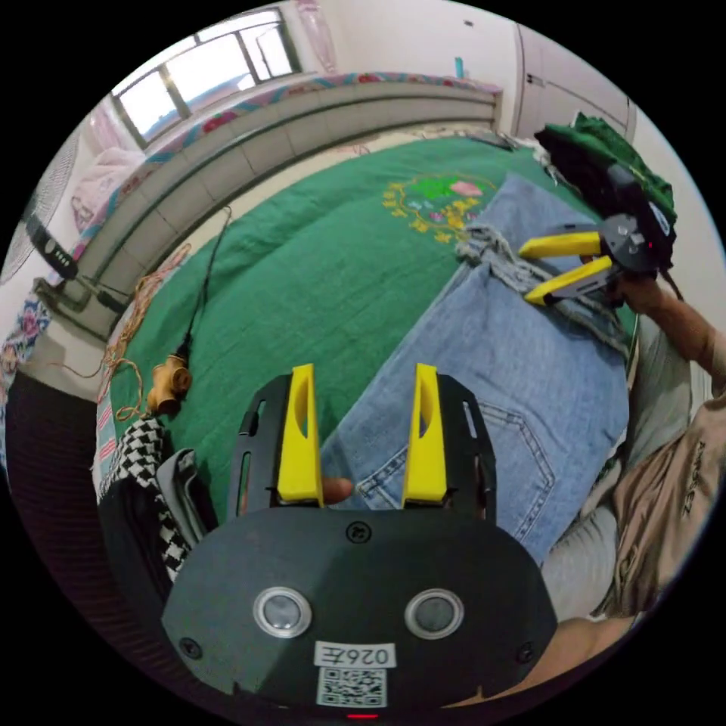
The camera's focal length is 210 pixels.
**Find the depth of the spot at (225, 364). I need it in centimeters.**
Around 33.4 cm.

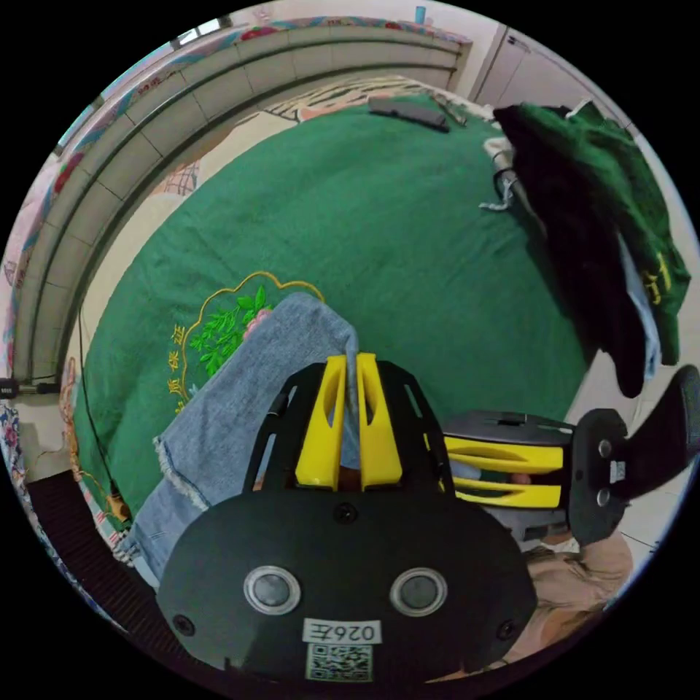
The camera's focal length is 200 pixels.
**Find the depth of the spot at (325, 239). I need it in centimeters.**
Around 29.1 cm.

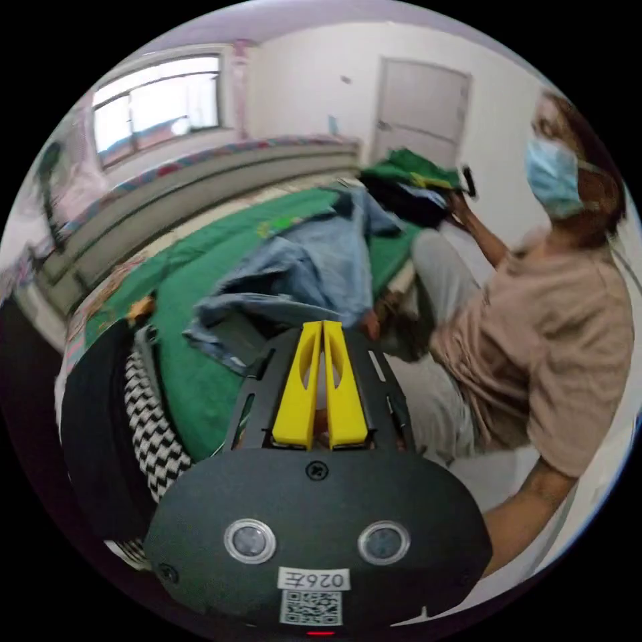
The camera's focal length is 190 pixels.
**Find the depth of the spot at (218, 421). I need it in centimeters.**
Around 35.6 cm.

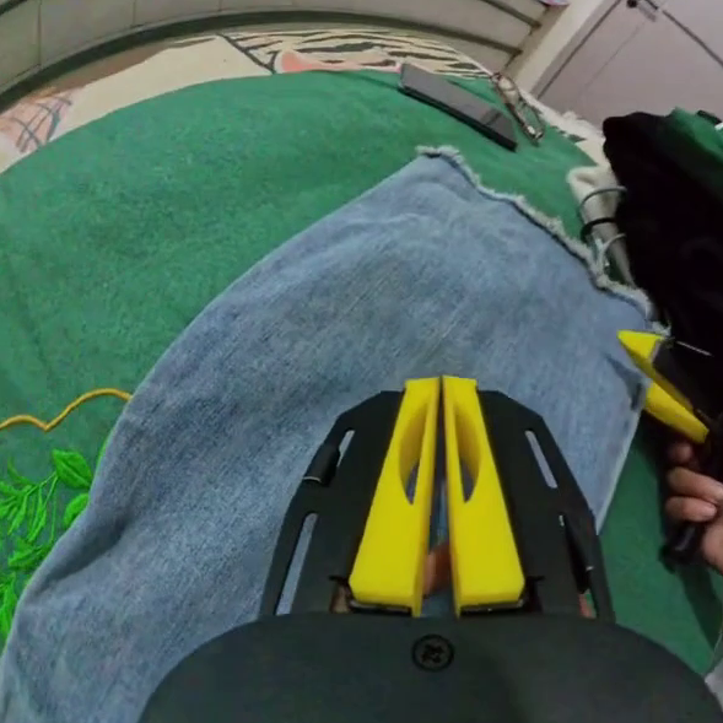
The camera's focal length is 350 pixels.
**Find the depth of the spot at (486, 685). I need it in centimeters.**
Around 3.6 cm.

